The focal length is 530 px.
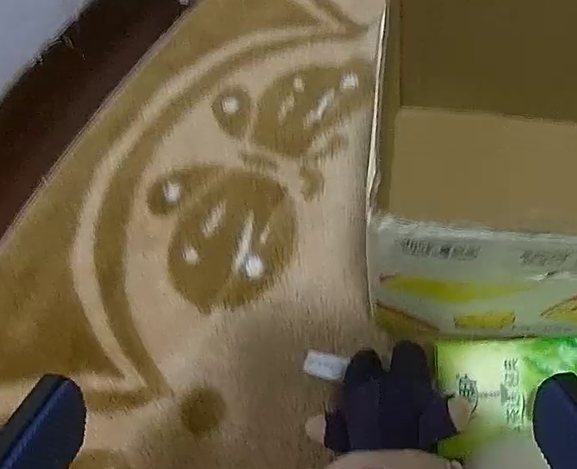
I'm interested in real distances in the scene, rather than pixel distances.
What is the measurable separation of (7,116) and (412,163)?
3.419 ft

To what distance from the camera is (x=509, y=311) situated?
0.20 meters

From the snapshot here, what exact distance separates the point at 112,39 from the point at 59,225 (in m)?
1.05

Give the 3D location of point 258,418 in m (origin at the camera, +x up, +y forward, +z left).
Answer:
(-0.088, 0.243, 0.015)

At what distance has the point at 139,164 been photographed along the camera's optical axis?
0.35 metres

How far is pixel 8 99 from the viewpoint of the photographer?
102.8cm

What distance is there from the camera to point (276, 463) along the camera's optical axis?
230 mm

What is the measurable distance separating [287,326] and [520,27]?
0.20m

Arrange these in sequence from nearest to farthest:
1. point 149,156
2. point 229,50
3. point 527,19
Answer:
point 527,19, point 149,156, point 229,50

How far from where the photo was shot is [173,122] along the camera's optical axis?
0.37 meters

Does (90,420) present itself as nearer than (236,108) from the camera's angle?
Yes

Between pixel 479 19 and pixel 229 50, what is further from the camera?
pixel 229 50

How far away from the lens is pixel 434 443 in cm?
19.2

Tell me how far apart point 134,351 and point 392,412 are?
0.15m

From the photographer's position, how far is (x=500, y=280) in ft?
0.59

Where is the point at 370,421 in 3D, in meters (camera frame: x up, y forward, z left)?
(-0.074, 0.199, -0.032)

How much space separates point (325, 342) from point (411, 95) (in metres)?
0.16

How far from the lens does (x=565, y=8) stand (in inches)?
8.96

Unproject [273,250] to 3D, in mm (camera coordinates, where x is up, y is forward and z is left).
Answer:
(-9, 295, 8)

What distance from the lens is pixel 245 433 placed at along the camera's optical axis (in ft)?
0.79

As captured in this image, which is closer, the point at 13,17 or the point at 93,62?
the point at 13,17

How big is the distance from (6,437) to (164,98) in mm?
340

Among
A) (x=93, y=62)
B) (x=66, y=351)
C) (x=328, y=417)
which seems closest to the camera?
(x=328, y=417)
